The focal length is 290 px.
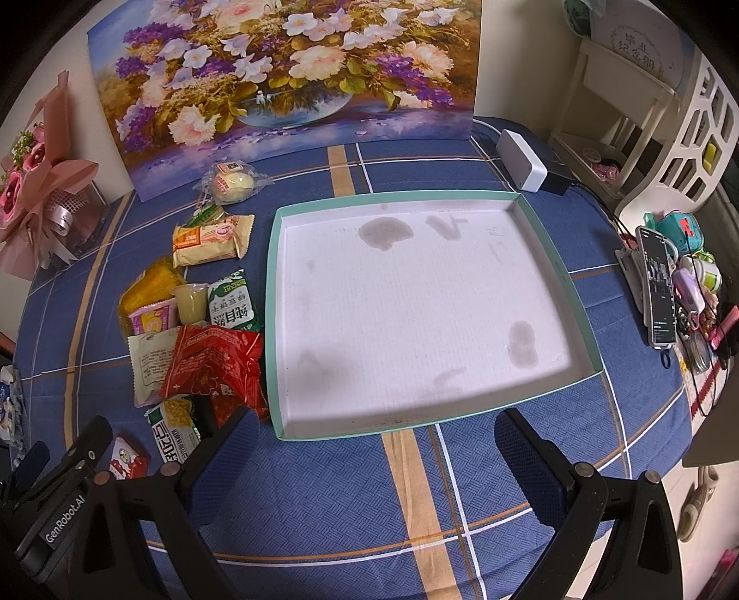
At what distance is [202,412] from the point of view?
0.695 ft

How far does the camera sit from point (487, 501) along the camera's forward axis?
0.189m

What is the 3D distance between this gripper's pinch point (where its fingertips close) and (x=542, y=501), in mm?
85

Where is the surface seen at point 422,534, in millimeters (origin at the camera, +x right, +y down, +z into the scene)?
(39, 168, 179)

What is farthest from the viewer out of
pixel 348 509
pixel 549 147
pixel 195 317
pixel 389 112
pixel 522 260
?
pixel 549 147

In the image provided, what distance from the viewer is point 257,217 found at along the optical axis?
0.314 m

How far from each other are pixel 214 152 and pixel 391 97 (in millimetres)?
286

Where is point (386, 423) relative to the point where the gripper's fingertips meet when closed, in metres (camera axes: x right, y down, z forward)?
(0.009, 0.042, 0.089)

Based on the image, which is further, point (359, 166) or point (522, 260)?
point (359, 166)

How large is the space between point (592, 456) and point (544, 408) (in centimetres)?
8.3

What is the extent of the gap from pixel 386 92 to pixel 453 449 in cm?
45.9

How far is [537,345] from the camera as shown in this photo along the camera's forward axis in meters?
0.244

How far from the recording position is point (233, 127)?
310 millimetres

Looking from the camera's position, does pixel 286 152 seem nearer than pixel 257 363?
No

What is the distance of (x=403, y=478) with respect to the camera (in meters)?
0.201

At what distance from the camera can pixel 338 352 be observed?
0.242 m

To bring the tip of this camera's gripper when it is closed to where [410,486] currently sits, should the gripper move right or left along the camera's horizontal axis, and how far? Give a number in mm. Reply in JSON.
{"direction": "right", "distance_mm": 28}

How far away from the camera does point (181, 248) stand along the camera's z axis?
24.0 centimetres

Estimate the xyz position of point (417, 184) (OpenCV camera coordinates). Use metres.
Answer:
(0.057, -0.183, 0.336)

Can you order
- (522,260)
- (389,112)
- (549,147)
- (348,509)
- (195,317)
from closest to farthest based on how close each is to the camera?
1. (348,509)
2. (195,317)
3. (522,260)
4. (389,112)
5. (549,147)

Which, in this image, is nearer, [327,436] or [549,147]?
[327,436]

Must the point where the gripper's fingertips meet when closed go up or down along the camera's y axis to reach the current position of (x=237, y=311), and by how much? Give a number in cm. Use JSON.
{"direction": "up", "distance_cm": 4.8}

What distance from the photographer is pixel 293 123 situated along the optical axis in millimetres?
332

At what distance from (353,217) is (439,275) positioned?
117mm

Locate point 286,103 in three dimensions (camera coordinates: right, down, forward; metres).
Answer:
(-0.126, -0.320, 0.303)

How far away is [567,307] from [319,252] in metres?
0.271

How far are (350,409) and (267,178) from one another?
0.310 meters
